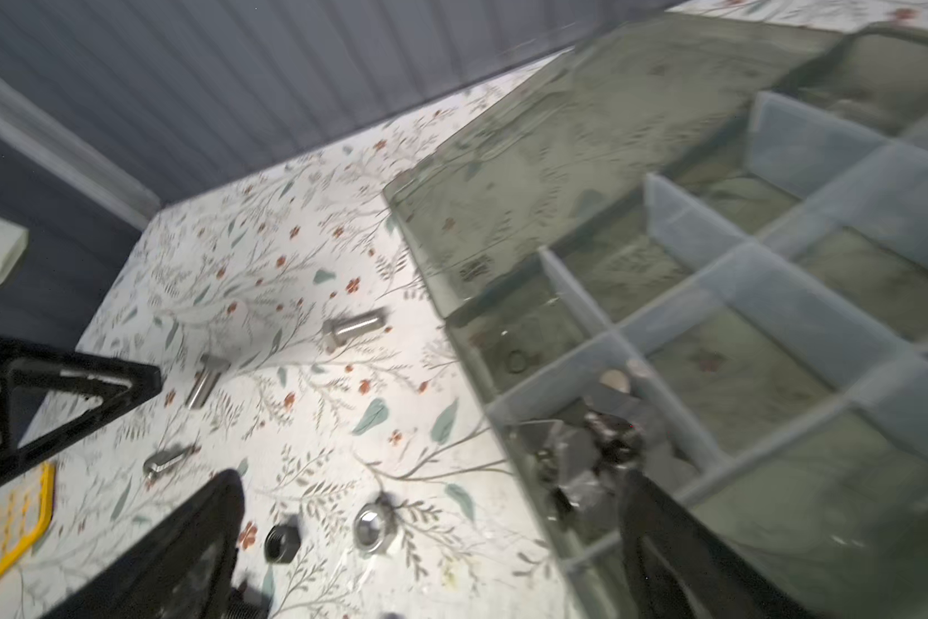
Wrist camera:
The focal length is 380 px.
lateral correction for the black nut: left
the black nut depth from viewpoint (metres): 0.26
